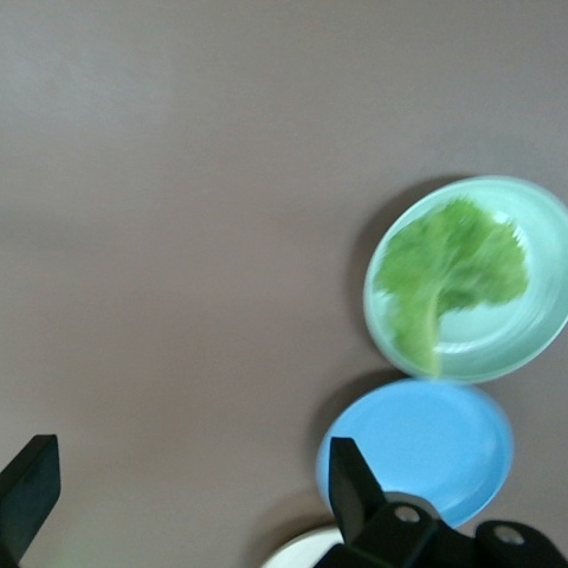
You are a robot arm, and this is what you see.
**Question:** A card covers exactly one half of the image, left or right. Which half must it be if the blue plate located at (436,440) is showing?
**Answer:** left

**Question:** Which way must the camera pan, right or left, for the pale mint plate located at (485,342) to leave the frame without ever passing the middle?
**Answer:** left

